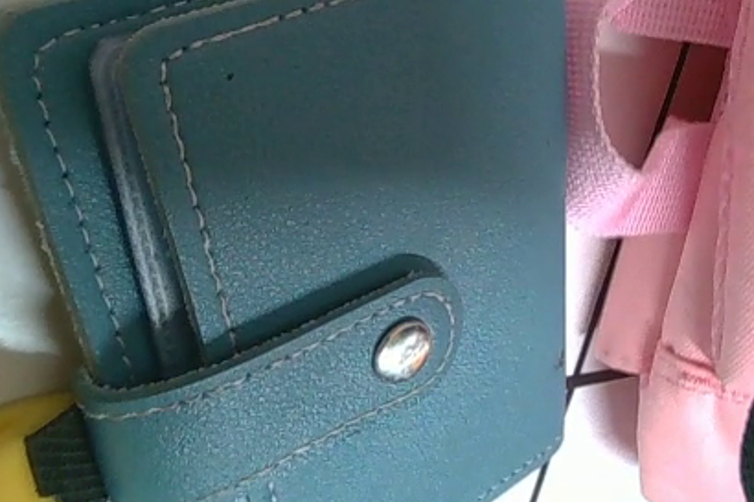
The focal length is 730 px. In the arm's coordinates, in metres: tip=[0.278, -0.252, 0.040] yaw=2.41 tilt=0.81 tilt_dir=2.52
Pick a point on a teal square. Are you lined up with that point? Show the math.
Teal square: at (346, 217)
Spot straight below the gripper: (376, 397)
Error right in the image ~ -0.001 m
Error up in the image ~ 0.027 m
Image right, in the arm's axes = (cos(yaw), sin(yaw)) = (cos(2.41), sin(2.41)) = (-0.744, 0.668)
Image up, in the arm's axes = (-sin(yaw), cos(yaw)) = (-0.668, -0.744)
Move = error right * image right + error up * image up = -0.001 * (-0.744, 0.668) + 0.027 * (-0.668, -0.744) = (-0.017, -0.021) m
Target = tip + move = (0.278, -0.252) + (-0.017, -0.021) = (0.261, -0.273) m
Distance to move = sqrt((-0.017)**2 + (-0.021)**2) = 0.027 m
Lined up (within 0.02 m)? 0.027 >= 0.02, so no
